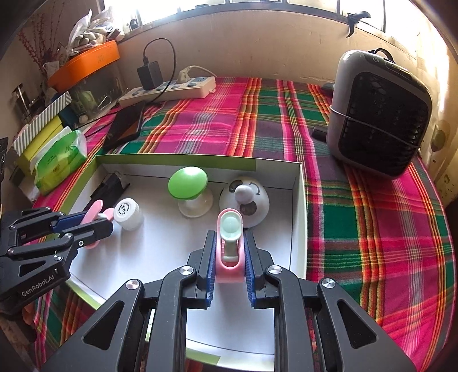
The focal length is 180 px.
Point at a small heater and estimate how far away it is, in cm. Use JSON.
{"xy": [366, 118], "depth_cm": 11.8}
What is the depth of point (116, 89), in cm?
42.8
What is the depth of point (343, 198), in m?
0.148
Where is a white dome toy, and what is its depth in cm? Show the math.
Position in the image: (245, 195)
Endpoints: (226, 186), (266, 215)
Size in pixels = √((266 − 226)² + (215 − 186)²) = 49 px
Actual size ≈ 3.9 cm
Depth = focal length × actual size / size in pixels = 180 × 3.9 / 49 = 14.3 cm
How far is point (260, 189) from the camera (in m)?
0.134
